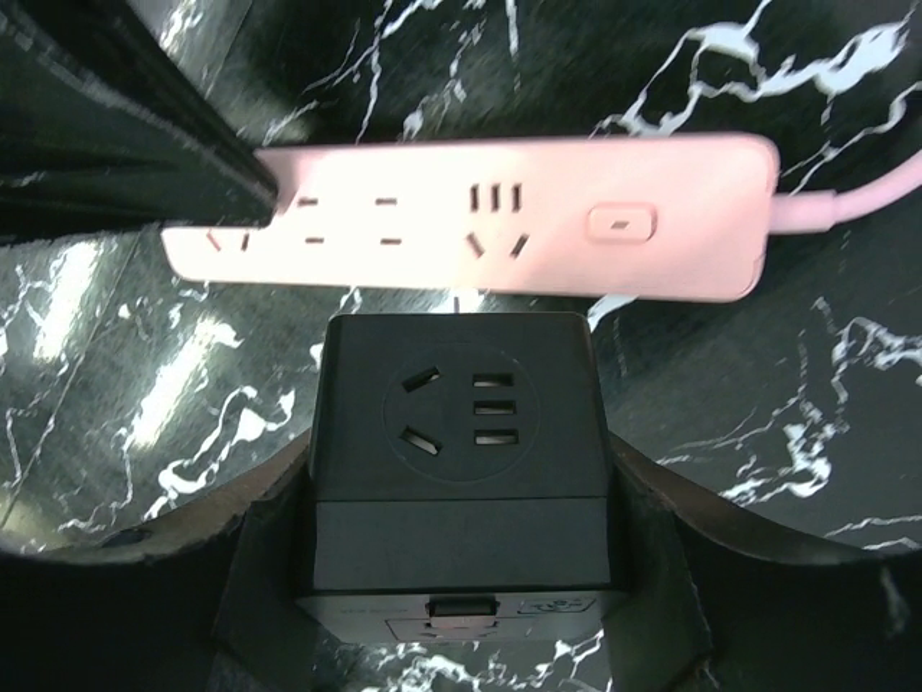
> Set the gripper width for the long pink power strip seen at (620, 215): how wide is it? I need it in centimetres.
4.3 centimetres
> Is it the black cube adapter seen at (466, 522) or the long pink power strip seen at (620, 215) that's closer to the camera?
the black cube adapter
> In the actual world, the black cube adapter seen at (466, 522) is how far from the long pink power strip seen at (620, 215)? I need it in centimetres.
9.9 centimetres
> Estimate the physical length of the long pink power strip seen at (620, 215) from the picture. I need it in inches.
5.9 inches
